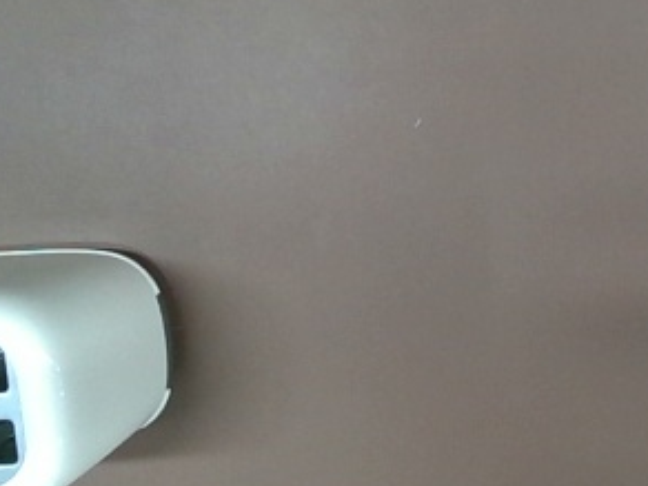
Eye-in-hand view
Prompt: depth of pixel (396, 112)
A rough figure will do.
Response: 60 cm

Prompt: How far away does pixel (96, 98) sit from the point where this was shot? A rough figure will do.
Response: 64 cm

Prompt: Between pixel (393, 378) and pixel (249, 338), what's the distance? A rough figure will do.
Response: 11 cm

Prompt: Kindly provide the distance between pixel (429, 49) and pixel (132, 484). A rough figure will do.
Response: 39 cm

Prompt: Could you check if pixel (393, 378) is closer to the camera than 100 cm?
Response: yes

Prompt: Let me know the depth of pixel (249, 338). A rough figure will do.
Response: 64 cm

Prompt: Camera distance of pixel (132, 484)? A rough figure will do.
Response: 67 cm

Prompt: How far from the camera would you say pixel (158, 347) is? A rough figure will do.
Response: 62 cm

